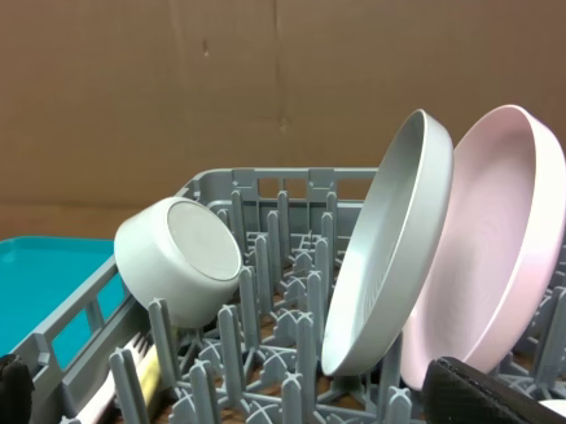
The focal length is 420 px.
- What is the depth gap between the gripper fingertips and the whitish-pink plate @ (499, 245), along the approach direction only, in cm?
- around 15.6 cm
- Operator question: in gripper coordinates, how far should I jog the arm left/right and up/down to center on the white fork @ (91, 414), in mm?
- 94 mm left, 166 mm down
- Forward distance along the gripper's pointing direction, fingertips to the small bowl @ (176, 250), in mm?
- around 211 mm
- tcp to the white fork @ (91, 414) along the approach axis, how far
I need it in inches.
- around 5.3 in
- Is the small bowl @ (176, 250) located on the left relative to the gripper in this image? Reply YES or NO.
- YES
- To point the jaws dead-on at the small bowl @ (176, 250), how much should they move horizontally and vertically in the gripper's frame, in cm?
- 4.0 cm left, 8.1 cm down
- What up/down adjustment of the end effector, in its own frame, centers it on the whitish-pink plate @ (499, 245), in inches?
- 1.9 in down
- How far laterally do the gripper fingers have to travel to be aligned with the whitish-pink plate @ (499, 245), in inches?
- 6.5 in right
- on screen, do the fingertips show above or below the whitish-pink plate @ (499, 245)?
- below
